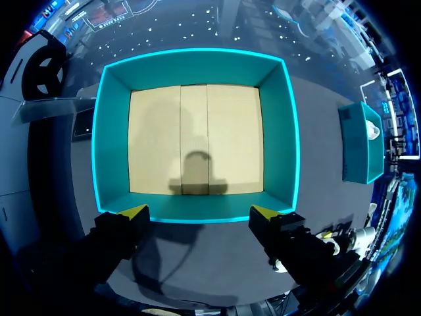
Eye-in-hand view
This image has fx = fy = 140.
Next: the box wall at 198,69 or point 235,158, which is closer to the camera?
Going with the box wall at 198,69.
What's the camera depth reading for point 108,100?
Approximately 0.223 m.
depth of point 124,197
The camera is 0.278 m from point 124,197.
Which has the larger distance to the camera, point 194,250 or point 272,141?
Point 194,250 is the farther one.
